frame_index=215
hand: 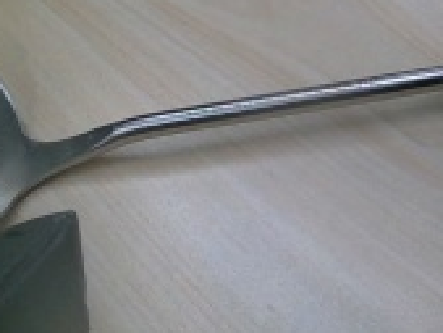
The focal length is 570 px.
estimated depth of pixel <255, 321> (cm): 13.3
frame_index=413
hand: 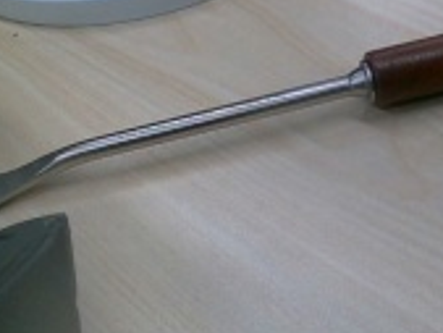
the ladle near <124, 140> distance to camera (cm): 18.3
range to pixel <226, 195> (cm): 17.3
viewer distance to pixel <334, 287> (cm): 14.6
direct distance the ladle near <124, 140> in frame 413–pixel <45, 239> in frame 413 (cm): 9.9
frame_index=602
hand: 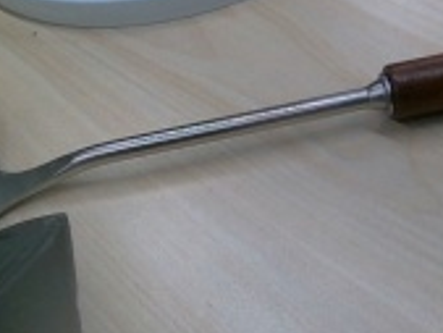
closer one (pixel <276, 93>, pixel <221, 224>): pixel <221, 224>
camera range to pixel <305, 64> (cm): 20.4
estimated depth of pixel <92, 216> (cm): 18.2
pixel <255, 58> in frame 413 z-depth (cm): 20.6
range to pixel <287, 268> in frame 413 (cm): 15.3
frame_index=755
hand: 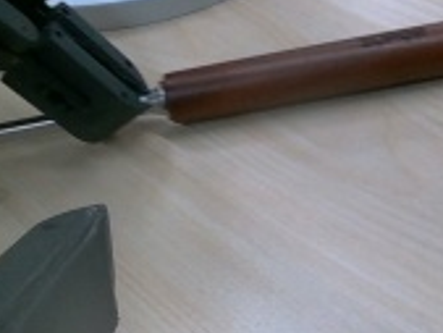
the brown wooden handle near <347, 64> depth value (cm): 18.4
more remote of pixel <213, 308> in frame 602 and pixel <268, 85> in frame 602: pixel <268, 85> in frame 602
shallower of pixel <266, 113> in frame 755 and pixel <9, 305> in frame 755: pixel <9, 305> in frame 755
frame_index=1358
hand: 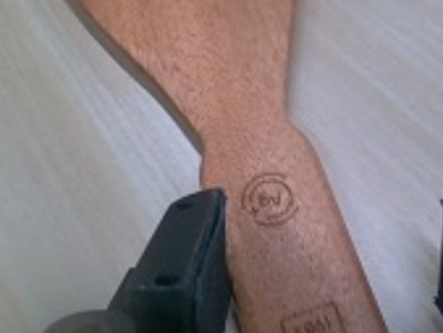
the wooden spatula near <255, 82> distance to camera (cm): 12.0
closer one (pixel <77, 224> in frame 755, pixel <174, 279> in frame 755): pixel <77, 224> in frame 755
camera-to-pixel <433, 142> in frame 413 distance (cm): 16.7
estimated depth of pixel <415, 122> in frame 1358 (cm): 12.6
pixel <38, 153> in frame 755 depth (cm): 20.9
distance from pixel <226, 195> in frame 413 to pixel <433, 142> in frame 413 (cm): 6.5
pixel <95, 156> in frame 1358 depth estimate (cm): 13.6
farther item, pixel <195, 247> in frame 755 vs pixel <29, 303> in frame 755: pixel <195, 247> in frame 755
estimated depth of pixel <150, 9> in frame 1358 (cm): 14.4
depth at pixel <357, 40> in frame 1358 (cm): 14.0
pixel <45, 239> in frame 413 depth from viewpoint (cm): 8.6
